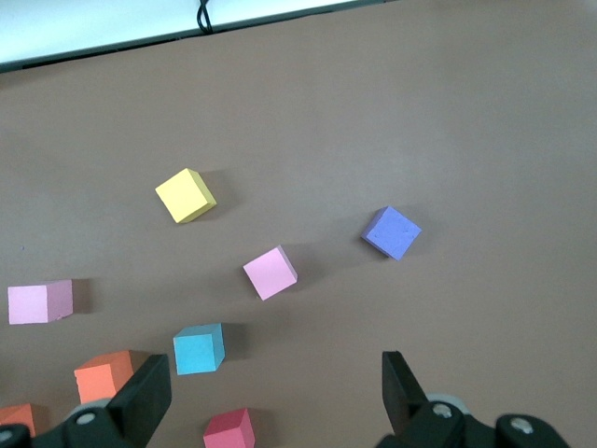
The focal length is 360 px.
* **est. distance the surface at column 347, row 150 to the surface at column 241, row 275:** 0.273 m
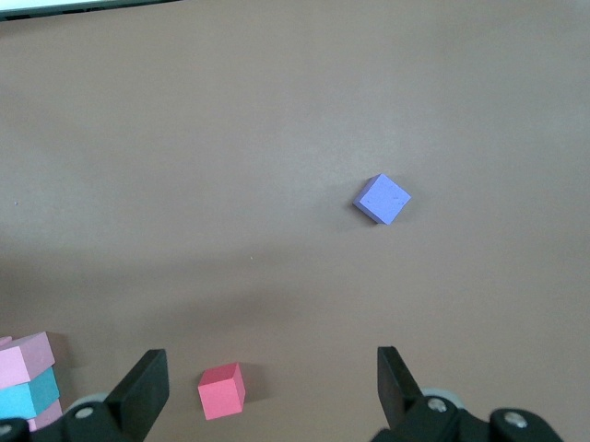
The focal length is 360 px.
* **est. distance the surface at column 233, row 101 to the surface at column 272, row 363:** 0.463 m
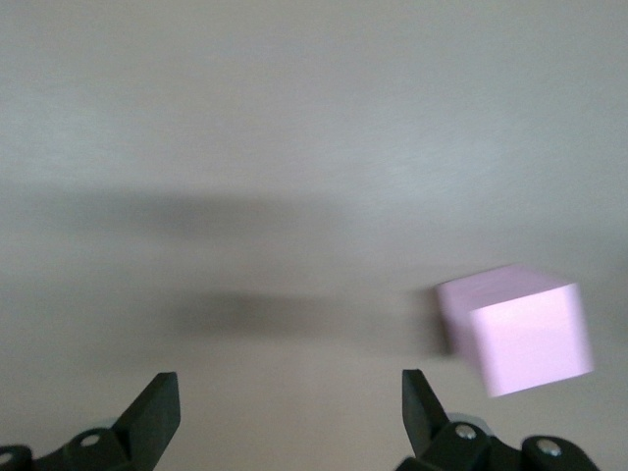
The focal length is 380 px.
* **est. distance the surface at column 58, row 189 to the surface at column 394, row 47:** 0.268 m
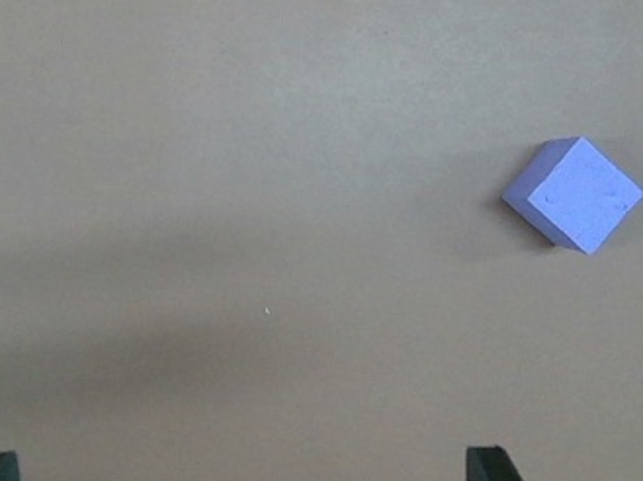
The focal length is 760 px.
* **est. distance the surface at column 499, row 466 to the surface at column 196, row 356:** 0.466 m
